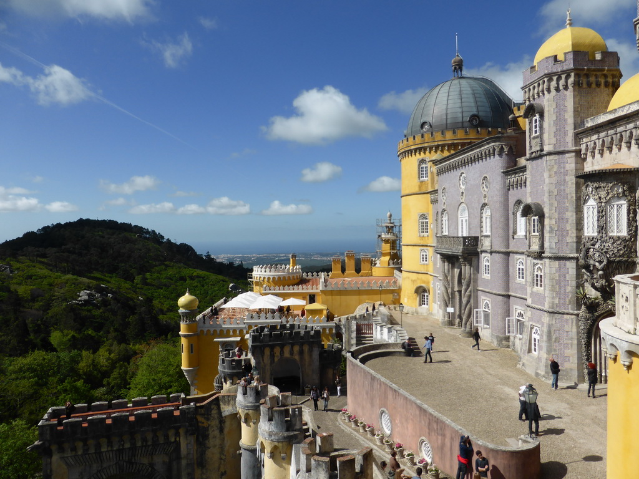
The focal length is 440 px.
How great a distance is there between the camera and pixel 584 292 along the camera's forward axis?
56.0ft

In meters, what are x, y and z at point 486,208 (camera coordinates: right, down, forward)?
(9.40, -1.74, 24.61)

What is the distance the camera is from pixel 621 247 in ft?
50.3

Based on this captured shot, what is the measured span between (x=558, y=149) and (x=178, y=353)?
34.1m

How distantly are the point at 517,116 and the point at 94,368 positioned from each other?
38.9 metres

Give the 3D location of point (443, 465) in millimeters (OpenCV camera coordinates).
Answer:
(3537, 6426, 12414)

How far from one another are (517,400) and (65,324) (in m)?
46.9

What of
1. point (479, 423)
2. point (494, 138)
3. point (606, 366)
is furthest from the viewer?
point (494, 138)

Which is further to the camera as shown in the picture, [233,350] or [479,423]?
[233,350]

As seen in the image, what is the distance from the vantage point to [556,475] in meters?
10.9

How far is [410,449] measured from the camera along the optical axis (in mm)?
14312

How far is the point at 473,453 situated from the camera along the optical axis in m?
11.4

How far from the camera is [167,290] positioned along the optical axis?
244ft

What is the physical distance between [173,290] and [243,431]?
6102cm

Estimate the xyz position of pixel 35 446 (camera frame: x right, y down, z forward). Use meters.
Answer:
(-11.41, 8.32, 17.58)

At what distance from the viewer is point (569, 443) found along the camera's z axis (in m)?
12.2

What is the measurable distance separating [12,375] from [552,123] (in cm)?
3822

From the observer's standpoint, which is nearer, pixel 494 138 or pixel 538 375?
pixel 538 375

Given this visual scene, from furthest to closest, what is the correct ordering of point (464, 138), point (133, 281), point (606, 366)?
point (133, 281) > point (464, 138) > point (606, 366)

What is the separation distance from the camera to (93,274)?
72688 mm

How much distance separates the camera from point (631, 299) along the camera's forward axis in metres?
7.24

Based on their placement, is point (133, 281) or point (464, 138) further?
point (133, 281)

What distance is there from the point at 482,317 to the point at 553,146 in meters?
10.9
